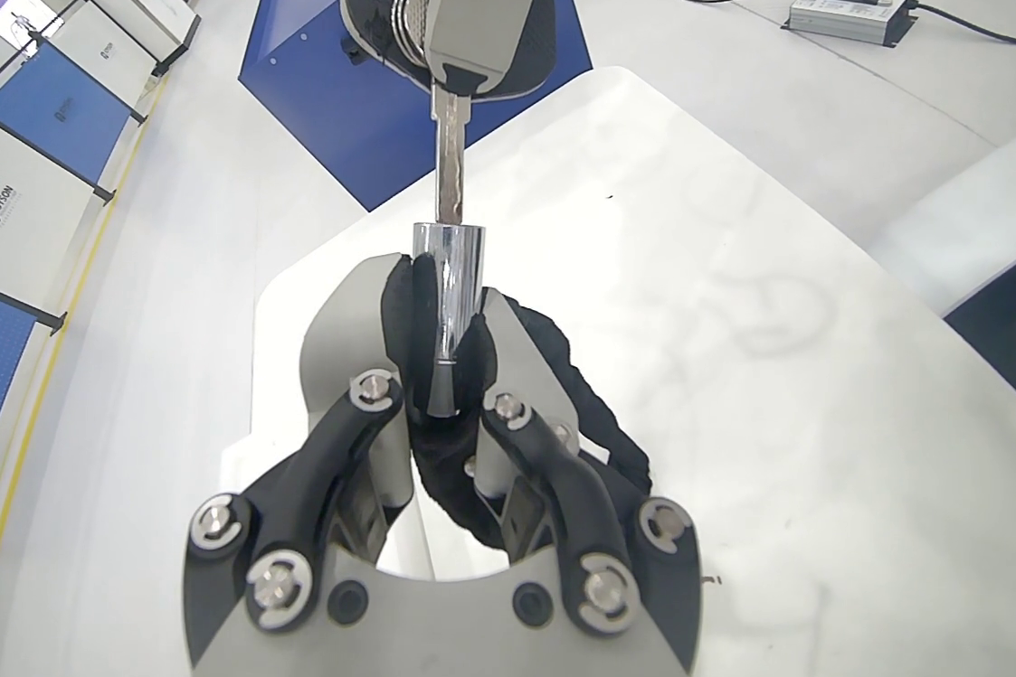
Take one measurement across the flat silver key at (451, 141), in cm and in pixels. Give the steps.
Actual span ≈ 3.2 cm
Endpoints: (451, 95), (451, 224)
Apparent span = 224 − 95 = 129 px
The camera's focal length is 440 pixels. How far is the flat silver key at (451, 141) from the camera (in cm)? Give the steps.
Distance from the camera = focal length × actual span / apparent span = 440 × 3.2 / 129 = 10.9 cm
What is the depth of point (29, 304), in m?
2.786
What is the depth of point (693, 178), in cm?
39.4
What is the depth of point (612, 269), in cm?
39.1
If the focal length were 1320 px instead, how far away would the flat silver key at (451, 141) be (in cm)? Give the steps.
Distance from the camera = focal length × actual span / apparent span = 1320 × 3.2 / 129 = 32.7 cm
